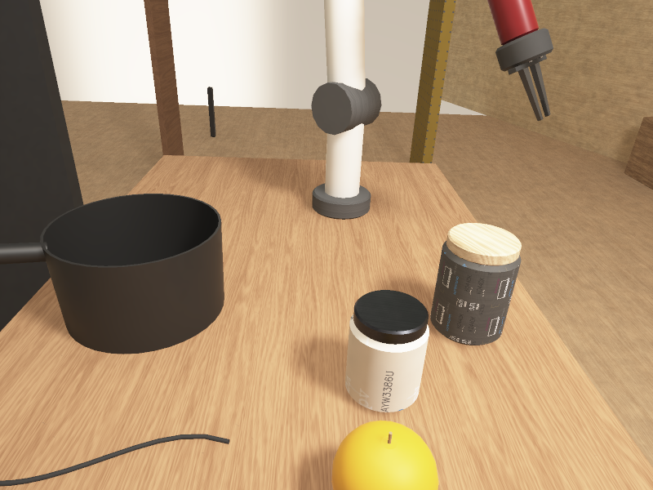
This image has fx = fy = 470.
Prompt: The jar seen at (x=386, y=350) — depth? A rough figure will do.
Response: That's 432 mm.

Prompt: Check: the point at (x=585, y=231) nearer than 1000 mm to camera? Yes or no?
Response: No.

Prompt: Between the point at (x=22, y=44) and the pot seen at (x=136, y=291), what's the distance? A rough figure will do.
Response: Roughly 939 mm in a straight line.

